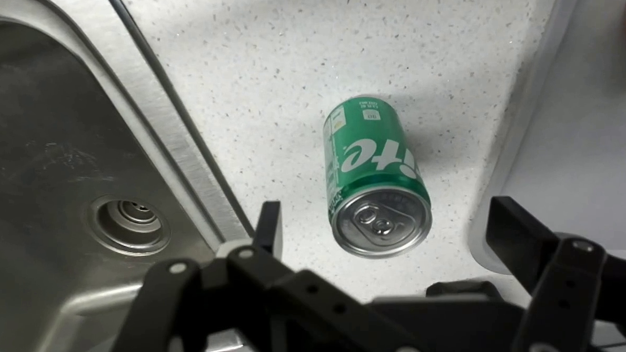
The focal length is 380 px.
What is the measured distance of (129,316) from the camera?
88mm

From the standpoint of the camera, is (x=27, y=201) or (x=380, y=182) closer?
(x=380, y=182)

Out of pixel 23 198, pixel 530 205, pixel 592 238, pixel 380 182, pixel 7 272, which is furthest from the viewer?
pixel 7 272

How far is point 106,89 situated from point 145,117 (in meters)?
0.031

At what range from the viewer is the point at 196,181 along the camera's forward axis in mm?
315

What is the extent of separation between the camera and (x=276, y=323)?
0.097 meters

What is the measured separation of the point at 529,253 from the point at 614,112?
22.4 centimetres

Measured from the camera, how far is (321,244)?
14.49 inches

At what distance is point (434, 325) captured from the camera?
0.281 ft

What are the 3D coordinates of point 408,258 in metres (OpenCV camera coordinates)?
(0.094, 0.082, 0.381)

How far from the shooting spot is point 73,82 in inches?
15.72

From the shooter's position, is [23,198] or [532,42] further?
[23,198]

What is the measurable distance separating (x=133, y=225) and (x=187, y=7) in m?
0.415

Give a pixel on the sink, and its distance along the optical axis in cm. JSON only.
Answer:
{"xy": [41, 143], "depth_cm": 44.7}

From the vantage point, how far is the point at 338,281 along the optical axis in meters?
0.401

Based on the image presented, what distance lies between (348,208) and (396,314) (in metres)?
0.115

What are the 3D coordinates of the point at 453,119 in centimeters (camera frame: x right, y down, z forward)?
(10.5, -4.2, 28.7)

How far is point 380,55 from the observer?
0.256 metres
